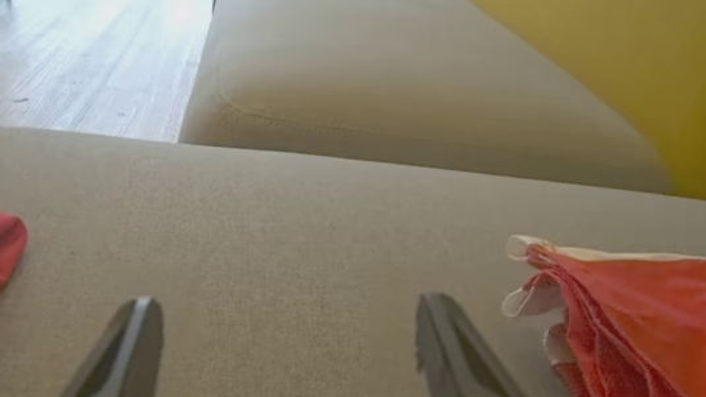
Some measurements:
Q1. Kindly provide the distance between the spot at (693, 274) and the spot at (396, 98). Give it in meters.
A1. 0.465 m

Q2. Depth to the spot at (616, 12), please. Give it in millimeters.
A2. 1038 mm

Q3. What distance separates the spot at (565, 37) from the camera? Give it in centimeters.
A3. 118.0 cm

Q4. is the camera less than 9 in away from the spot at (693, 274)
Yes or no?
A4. No

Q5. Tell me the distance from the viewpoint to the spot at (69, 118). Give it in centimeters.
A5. 138.2 cm

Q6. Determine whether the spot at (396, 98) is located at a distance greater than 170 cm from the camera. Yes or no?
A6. No

